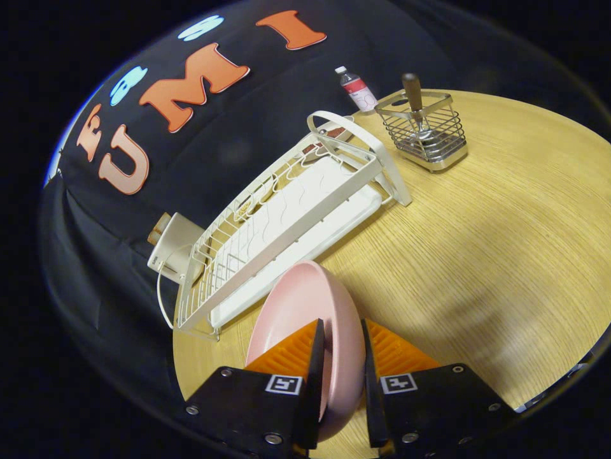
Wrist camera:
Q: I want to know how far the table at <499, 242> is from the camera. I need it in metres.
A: 0.126
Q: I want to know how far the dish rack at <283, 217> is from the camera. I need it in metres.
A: 0.379
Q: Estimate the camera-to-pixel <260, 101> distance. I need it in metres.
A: 0.530
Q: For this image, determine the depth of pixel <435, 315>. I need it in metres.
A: 0.130
